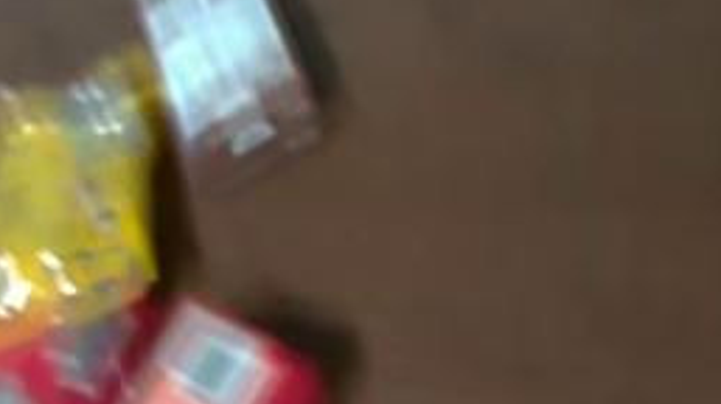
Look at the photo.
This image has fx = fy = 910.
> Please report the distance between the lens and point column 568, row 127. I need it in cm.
approx. 43.2 cm
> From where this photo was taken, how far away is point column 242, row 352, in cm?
approx. 39.3 cm
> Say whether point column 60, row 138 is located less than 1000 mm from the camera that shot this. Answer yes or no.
yes
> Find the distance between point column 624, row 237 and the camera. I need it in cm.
approx. 39.0 cm
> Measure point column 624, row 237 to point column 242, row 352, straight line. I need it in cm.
approx. 17.2 cm
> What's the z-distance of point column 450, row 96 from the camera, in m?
approx. 0.471 m
